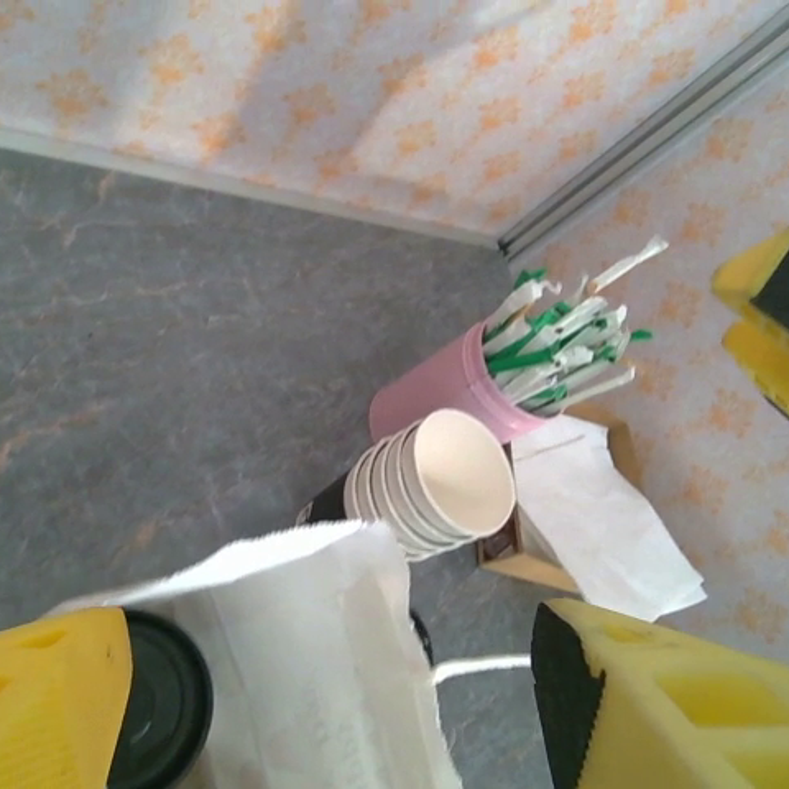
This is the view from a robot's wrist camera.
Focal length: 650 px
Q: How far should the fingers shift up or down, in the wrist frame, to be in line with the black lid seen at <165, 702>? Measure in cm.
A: down: 18.4 cm
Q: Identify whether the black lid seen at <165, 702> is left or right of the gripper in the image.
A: left
